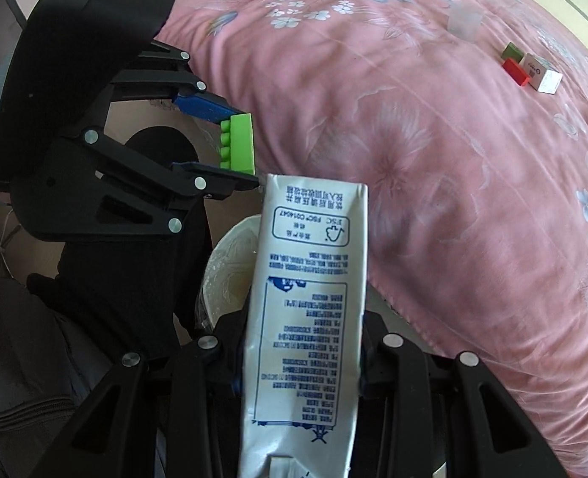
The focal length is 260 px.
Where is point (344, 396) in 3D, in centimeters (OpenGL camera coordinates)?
(1.5, -4.8, -6.8)

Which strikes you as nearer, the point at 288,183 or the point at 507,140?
the point at 288,183

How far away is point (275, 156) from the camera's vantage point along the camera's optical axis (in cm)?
25.8

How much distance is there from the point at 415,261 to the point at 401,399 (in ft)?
0.57

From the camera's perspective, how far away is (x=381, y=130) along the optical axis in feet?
0.60

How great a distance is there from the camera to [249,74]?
0.22 m

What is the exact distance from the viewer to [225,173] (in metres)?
0.14

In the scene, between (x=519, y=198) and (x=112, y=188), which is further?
(x=519, y=198)

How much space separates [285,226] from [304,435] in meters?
0.07

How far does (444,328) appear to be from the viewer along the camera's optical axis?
223mm

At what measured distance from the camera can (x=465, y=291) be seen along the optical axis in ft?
0.58

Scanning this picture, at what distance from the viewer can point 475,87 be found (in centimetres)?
17.5

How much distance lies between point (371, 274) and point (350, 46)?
0.777 ft

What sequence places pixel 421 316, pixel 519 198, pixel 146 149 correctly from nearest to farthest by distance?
pixel 519 198
pixel 421 316
pixel 146 149

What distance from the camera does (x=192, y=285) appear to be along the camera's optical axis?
1.373 feet

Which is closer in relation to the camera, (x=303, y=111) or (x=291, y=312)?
(x=291, y=312)

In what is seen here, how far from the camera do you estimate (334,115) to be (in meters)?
0.20

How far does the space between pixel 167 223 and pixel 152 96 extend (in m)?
0.08

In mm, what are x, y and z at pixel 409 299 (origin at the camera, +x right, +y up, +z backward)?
(121, -64, -248)

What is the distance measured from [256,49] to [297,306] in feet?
0.85

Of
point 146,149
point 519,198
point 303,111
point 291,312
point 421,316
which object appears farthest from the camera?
point 146,149

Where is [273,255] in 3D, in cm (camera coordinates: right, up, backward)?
(-0.6, -0.5, -8.1)

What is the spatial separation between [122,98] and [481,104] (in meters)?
0.28
